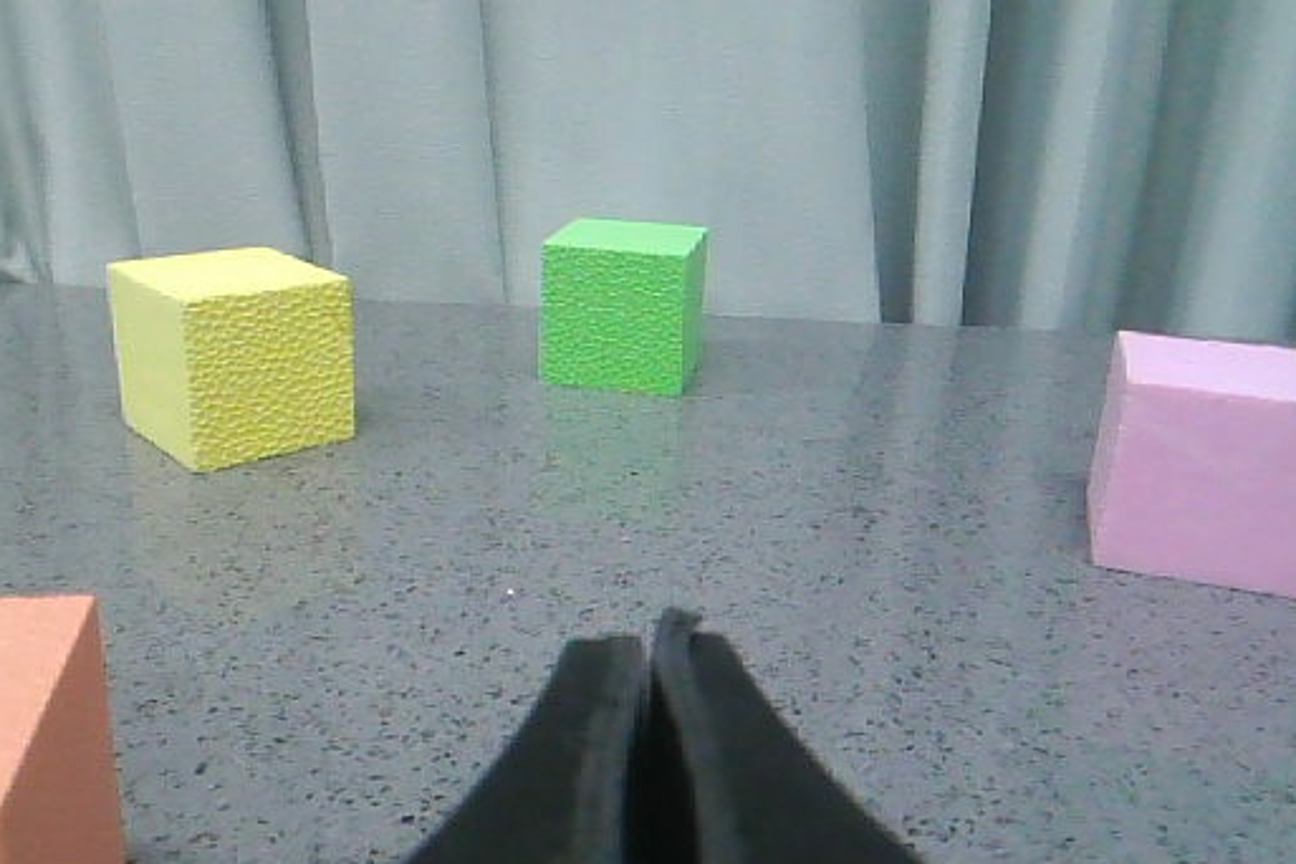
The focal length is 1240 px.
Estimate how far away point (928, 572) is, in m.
0.370
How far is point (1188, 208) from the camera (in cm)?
64.9
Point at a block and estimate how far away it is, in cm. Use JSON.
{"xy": [233, 339], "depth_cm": 41.0}
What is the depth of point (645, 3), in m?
0.594
